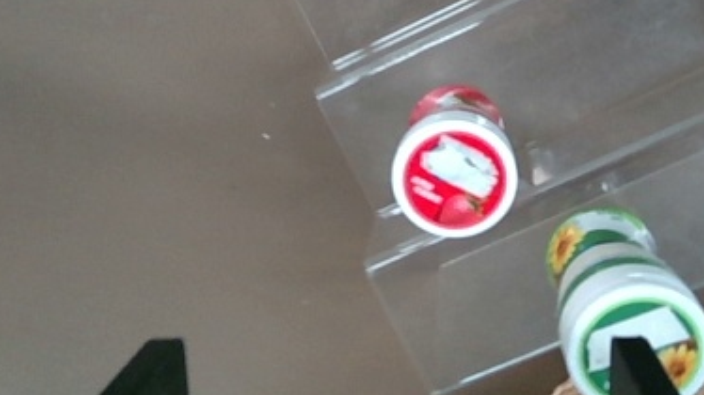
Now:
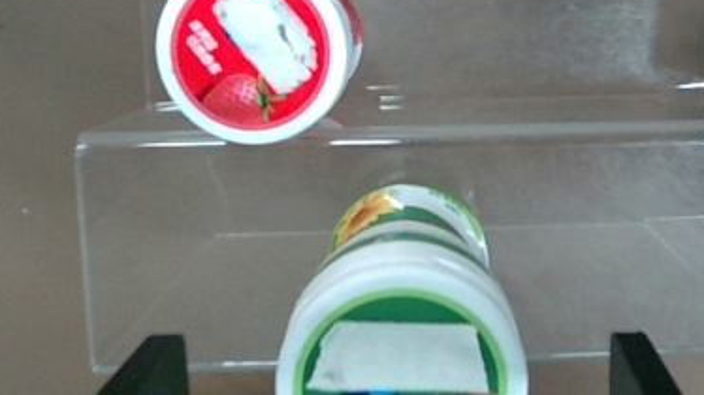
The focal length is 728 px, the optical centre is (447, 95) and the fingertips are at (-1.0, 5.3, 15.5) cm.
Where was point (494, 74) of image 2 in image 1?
[599, 96]
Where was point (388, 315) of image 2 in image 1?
[617, 319]
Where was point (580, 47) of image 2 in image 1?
[652, 51]
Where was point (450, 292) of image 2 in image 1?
[645, 293]
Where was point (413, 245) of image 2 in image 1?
[611, 270]
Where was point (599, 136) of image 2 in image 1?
[692, 129]
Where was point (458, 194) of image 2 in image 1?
[615, 204]
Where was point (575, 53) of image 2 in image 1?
[650, 56]
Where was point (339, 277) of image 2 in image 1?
[581, 307]
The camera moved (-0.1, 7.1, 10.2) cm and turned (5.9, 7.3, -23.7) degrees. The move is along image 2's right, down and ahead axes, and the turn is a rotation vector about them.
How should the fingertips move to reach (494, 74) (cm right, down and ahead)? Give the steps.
Same point in image 1: (599, 96)
Lens distortion: small
Corrected for the turn = (599, 96) rotated by (-5.9, -7.3, 23.7) degrees = (479, 210)
Shift in y = 210 - 74 = 136 px
Pixels from centre = 210 - 95 = 115 px
Depth = (focal length * move down - pixels from centre * move ahead) / shift = (728 * 7.1 - 115 * 10.2) / 136 = (5168.8 - 1173) / 136 = 3995.8 / 136 = 29.4 cm
Right of the camera = (x - centre x) * depth / focal length = (494 - 447) * 29.4 / 728 = 1.9 cm
Down from the camera = (y - centre y) * depth / focal length = (74 - 95) * 29.4 / 728 = -0.8 cm
Offset = (right, down, depth) - fingertips = (1.9, -0.8, 29.4) - (-1.0, 5.3, 15.5) = (2.9, -6.1, 13.9) cm
If I closed now, would that point be between the fingertips? no
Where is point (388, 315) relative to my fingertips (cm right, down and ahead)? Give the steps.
Same point in image 1: (617, 319)
Lens distortion: small
Corrected for the turn = (617, 319) rotated by (-5.9, -7.3, 23.7) degrees = (407, 431)
Shift in y = 431 - 315 = 116 px
Pixels from centre = 431 - 95 = 336 px
Depth = (focal length * move down - pixels from centre * move ahead) / shift = (728 * 7.1 - 336 * 10.2) / 116 = (5168.8 - 3427.2) / 116 = 1741.6 / 116 = 15.0 cm
Right of the camera = (x - centre x) * depth / focal length = (388 - 447) * 15.0 / 728 = -1.2 cm
Down from the camera = (y - centre y) * depth / focal length = (315 - 95) * 15.0 / 728 = 4.5 cm
Offset = (right, down, depth) - fingertips = (-1.2, 4.5, 15.0) - (-1.0, 5.3, 15.5) = (-0.2, -0.8, -0.5) cm
If I closed now, would that point be between the fingertips? yes
